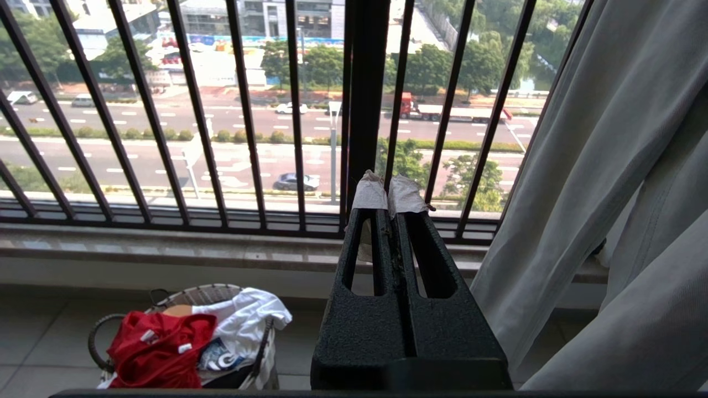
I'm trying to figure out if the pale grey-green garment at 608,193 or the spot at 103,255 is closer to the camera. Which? The pale grey-green garment at 608,193.
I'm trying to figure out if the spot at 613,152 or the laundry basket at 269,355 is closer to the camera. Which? The spot at 613,152.
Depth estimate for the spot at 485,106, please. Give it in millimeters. 928 mm.
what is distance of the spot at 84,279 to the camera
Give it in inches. 49.2 in.
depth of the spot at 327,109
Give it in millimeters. 959 mm.
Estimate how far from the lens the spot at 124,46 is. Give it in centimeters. 83.5 cm.
